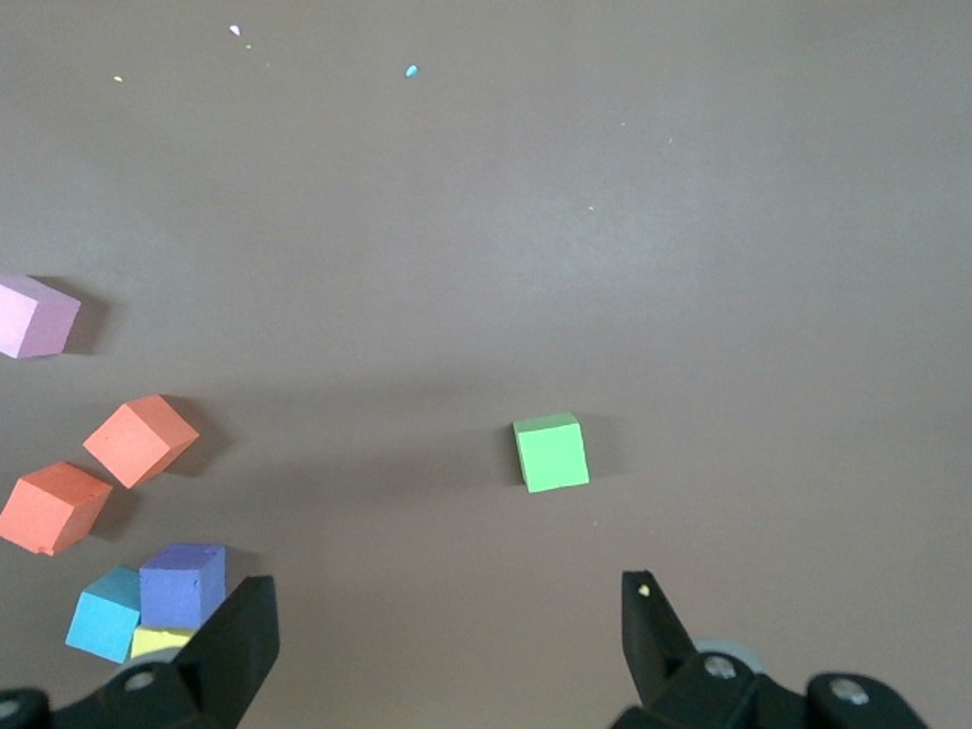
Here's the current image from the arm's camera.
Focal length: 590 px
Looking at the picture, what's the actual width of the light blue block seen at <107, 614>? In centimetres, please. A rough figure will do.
Something like 6cm.

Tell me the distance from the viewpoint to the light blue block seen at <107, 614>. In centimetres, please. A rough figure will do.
58cm from the camera.

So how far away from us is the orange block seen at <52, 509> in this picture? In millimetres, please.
Its depth is about 566mm.

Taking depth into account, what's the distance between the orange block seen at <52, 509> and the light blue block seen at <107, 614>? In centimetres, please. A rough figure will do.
12cm

